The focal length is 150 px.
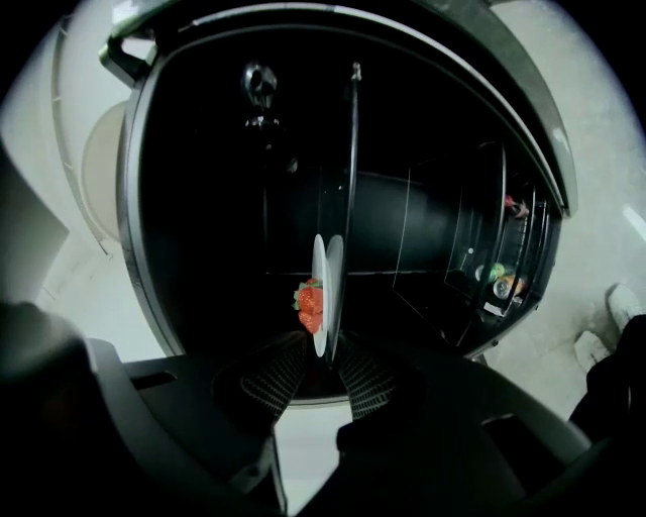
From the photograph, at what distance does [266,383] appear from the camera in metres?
0.063

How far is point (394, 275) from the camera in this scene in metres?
0.429

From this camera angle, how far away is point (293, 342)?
0.092m

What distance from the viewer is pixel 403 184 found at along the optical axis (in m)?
0.332

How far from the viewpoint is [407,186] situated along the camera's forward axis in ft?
1.096
